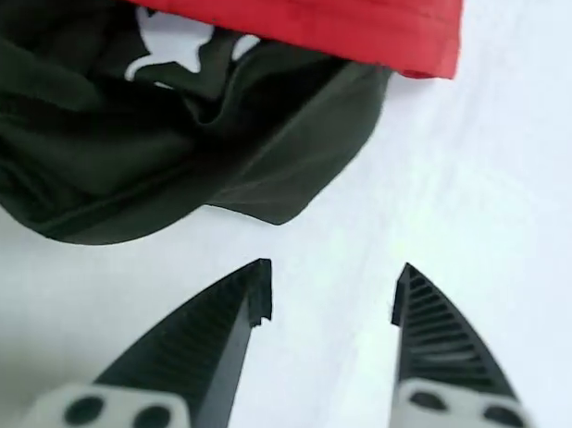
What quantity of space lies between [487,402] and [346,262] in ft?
0.451

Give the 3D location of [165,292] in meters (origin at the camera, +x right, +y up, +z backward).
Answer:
(-0.059, -0.039, -0.207)

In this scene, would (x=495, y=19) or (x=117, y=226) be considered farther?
(x=495, y=19)

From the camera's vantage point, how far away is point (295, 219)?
0.675 feet

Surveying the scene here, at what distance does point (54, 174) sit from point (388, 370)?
7.23 inches

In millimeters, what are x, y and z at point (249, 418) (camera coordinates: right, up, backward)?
(-19, -108, -221)

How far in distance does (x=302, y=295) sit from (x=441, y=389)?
13.7cm

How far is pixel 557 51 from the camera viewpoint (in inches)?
7.97

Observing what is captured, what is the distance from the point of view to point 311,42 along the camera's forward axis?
0.119 metres

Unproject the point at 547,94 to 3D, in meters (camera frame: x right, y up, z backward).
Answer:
(0.130, 0.060, -0.206)

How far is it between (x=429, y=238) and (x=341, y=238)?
0.152 ft

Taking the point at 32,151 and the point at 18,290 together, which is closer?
the point at 32,151

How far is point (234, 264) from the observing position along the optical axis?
0.207 m

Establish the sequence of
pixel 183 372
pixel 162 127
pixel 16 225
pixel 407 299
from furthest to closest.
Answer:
1. pixel 16 225
2. pixel 162 127
3. pixel 407 299
4. pixel 183 372

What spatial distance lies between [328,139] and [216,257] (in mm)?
92

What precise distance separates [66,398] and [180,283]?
0.133 m

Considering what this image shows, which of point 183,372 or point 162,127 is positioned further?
point 162,127

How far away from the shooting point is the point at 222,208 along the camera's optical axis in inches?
7.86

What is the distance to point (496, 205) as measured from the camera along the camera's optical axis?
0.213 meters

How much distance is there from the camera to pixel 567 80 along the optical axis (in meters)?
0.205

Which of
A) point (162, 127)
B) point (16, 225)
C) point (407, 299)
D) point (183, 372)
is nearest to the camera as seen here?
point (183, 372)

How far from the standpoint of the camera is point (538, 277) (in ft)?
0.728

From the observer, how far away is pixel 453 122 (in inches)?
8.03
